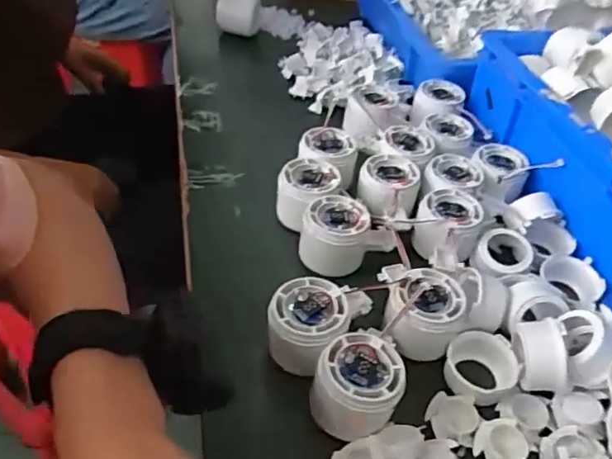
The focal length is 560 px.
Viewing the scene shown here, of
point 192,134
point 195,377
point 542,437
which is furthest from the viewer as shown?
point 192,134

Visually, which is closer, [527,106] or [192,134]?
[527,106]

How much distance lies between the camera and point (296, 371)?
1.364 feet

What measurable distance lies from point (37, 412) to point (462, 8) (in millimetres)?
944

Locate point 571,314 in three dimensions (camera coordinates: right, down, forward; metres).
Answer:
(0.203, 0.065, 0.417)

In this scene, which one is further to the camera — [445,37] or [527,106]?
[445,37]

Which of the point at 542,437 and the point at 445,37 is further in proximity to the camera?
the point at 445,37

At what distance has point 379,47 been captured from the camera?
0.744m

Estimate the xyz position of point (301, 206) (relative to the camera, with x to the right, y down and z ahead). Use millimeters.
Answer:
(-4, -21, 508)

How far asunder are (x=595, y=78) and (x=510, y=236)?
183 mm

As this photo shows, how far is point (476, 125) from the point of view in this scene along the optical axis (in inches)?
24.44

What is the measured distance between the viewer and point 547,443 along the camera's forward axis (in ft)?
1.255

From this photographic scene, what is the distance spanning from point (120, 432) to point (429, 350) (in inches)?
9.63

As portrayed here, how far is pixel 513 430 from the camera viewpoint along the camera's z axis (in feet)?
1.268

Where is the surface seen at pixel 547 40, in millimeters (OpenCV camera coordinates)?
(274, -215, 624)

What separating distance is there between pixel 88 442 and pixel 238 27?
699mm

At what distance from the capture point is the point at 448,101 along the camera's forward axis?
64.0 cm

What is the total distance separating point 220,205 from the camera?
0.560 meters

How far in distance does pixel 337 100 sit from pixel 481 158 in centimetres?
19.5

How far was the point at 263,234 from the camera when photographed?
549 mm

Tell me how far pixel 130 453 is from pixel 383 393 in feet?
0.549

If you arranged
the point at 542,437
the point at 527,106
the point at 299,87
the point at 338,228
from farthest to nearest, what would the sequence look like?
the point at 299,87, the point at 527,106, the point at 338,228, the point at 542,437

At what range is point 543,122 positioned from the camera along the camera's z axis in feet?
1.736
